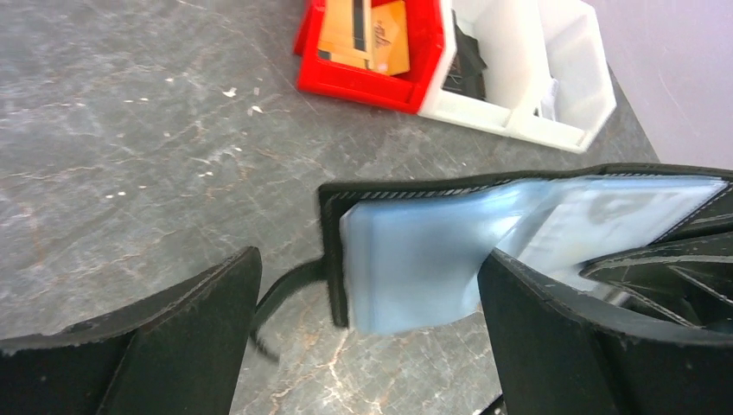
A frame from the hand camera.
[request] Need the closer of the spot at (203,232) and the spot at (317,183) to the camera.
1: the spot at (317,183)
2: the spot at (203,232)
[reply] 2
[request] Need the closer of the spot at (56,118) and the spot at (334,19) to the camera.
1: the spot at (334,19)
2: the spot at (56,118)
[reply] 2
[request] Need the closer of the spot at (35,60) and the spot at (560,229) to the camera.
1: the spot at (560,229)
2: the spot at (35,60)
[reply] 1
